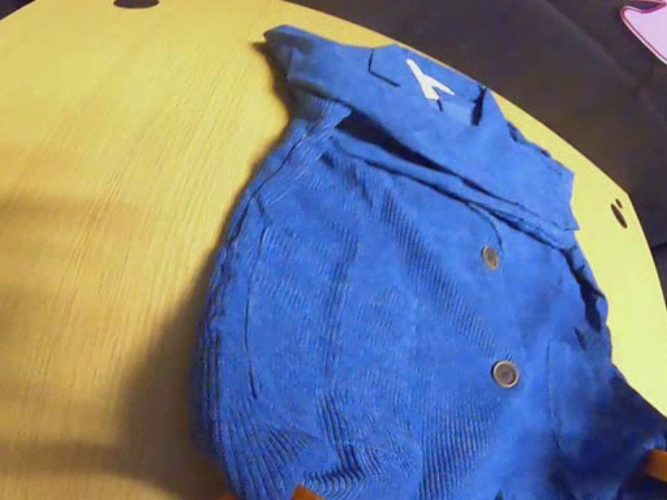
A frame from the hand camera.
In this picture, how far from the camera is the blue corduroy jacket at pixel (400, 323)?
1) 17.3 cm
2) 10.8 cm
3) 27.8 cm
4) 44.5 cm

3) 27.8 cm

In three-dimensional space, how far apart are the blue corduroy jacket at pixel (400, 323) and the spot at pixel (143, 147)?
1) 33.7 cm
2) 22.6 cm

2) 22.6 cm

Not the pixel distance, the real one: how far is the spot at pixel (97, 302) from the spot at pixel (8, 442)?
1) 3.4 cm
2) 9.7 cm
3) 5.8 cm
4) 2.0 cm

2) 9.7 cm

